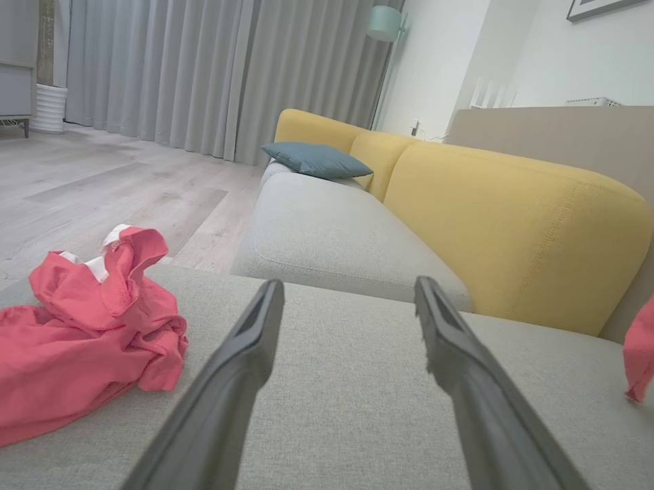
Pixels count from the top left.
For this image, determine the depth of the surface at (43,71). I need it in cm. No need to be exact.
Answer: 266
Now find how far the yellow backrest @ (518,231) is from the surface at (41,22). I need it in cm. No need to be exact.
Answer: 359
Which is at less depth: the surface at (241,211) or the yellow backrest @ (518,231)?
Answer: yellow backrest @ (518,231)
